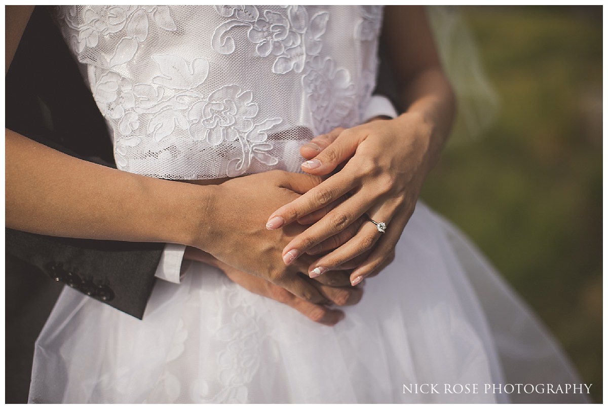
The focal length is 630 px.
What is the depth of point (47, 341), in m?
0.63
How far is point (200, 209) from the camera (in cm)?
57.2
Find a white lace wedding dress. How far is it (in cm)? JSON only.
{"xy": [251, 129], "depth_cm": 60.2}
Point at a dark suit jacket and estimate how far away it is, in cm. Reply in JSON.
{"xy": [85, 138], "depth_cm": 61.8}
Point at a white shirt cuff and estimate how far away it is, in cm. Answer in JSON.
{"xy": [171, 263], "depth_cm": 60.8}
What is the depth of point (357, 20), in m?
0.67
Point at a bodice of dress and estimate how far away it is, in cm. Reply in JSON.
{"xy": [222, 81], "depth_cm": 58.8}
